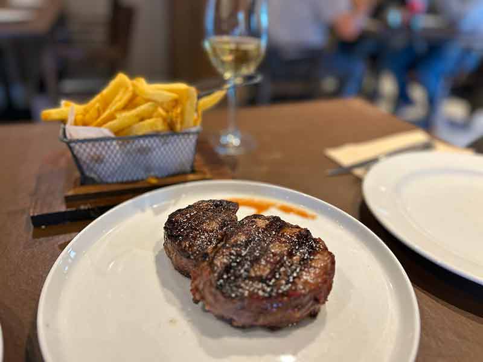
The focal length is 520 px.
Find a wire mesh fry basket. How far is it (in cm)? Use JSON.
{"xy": [133, 156], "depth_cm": 42.8}
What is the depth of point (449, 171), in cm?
47.4
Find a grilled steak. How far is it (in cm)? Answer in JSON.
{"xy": [265, 274], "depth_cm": 31.5}
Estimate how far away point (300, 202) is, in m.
0.412
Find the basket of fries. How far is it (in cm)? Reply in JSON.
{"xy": [134, 130], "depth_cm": 42.0}
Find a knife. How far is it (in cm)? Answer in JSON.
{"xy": [380, 157], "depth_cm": 51.4}
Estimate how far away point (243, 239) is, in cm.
33.7
